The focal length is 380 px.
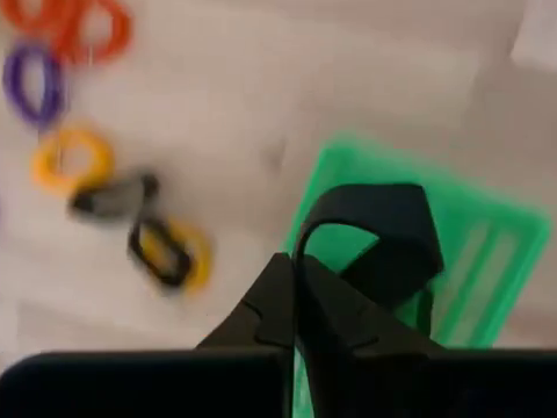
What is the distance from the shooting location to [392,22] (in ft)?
0.729

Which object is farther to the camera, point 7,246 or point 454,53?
point 7,246

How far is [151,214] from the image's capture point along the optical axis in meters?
0.256

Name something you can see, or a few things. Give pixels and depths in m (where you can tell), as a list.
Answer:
- black clip [374, 237]
- green tray [472, 267]: 0.238 m

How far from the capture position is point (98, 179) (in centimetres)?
25.4

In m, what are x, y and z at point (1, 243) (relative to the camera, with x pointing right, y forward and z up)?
(-0.207, 0.271, -0.026)

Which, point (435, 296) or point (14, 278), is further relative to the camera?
point (14, 278)

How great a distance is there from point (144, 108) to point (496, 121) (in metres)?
0.218

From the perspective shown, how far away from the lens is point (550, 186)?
0.755 ft

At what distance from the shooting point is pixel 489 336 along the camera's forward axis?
24.3 centimetres

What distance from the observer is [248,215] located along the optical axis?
0.820 feet

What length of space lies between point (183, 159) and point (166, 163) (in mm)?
12

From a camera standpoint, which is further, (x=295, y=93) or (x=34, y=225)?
(x=34, y=225)

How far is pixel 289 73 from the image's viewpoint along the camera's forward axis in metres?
0.232

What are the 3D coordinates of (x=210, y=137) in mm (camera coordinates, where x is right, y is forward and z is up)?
(-44, 243, 47)

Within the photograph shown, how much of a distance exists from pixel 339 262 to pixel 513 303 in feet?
0.367

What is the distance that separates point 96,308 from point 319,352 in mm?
245

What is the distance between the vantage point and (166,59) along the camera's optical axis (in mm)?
237
